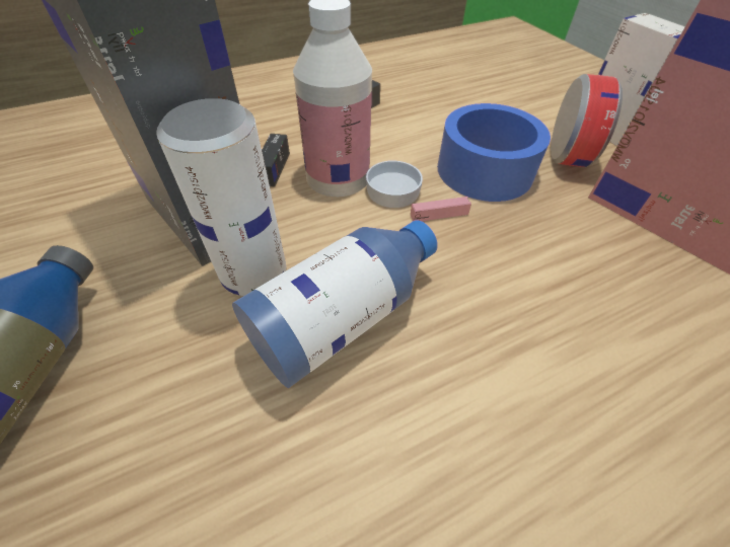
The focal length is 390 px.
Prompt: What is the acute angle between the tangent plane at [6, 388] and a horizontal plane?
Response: 76 deg

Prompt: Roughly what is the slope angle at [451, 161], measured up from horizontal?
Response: 90 deg

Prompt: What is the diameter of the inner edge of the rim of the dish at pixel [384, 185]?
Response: 5 centimeters

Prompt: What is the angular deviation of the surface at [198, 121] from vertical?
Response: 90 deg

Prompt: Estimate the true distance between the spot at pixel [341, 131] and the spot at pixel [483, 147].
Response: 18 centimeters

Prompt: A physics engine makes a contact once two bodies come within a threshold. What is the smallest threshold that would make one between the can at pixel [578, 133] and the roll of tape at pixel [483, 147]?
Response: 2 centimeters

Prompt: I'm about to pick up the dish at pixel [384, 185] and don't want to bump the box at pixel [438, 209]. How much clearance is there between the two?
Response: 1 centimeter

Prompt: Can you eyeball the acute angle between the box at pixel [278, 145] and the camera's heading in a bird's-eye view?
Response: 7 deg

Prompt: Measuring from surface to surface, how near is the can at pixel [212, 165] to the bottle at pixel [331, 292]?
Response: 2 centimeters

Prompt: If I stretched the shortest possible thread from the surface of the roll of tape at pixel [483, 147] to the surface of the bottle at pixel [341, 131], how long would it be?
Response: 7 centimeters

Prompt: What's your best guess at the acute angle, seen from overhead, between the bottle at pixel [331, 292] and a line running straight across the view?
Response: 41 deg

